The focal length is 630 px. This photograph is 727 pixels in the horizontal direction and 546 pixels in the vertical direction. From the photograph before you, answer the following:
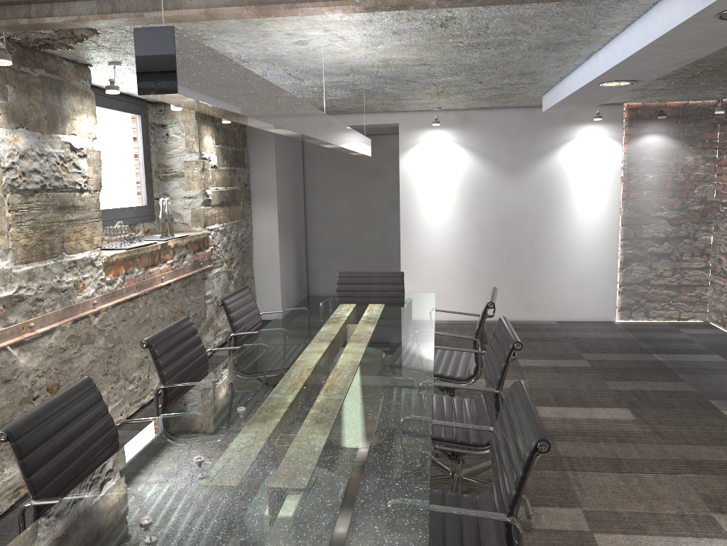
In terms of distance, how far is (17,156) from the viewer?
294cm

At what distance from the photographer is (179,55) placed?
110cm

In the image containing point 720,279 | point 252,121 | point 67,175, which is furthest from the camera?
point 720,279

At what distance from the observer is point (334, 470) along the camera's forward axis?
1.68m

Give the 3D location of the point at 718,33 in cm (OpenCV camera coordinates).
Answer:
(139, -94, 247)

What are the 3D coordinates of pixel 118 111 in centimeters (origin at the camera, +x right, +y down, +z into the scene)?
(-182, -120, 468)

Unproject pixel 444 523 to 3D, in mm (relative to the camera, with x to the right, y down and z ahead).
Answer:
(248, 764, 1921)

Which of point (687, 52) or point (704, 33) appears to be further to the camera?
point (687, 52)

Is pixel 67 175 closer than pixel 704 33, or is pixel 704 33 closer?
pixel 704 33

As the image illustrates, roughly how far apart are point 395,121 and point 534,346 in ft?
8.58

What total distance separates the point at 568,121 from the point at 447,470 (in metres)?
4.37

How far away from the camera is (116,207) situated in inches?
183

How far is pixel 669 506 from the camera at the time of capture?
2817 millimetres

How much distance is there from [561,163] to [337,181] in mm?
2824

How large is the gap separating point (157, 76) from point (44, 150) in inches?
95.5

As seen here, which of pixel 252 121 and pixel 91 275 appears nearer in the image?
pixel 252 121

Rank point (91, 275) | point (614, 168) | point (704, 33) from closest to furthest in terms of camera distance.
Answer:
point (704, 33), point (91, 275), point (614, 168)

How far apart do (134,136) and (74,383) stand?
130 inches

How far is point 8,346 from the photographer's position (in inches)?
114

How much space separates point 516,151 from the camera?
20.6 feet

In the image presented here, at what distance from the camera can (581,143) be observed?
618 cm

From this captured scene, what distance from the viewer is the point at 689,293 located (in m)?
4.51

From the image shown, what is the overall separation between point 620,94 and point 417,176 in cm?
246
